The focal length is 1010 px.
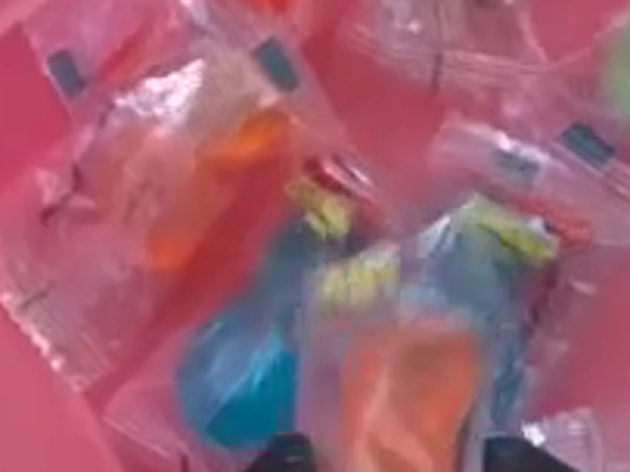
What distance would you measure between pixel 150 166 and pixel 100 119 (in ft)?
0.05

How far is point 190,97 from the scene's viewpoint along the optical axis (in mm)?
168

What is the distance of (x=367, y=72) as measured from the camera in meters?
0.18

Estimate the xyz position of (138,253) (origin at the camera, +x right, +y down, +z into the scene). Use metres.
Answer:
(-0.031, 0.003, 0.176)

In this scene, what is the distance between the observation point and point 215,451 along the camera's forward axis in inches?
6.64

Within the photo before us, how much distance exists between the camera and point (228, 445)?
0.17 meters

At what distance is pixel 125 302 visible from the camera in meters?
0.18

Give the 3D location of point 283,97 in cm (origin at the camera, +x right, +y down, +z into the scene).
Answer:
(-0.5, -2.2, 16.7)

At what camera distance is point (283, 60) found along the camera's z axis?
6.57 inches

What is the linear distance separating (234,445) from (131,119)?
58 mm

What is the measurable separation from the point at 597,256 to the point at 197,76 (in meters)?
0.07

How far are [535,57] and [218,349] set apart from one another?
0.247 feet

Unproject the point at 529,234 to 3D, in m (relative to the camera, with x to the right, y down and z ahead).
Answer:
(0.035, 0.000, 0.165)

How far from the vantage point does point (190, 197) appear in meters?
0.17

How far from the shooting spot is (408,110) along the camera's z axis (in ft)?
0.58

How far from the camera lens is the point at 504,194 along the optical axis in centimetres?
17.0

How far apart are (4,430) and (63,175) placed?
0.05 metres
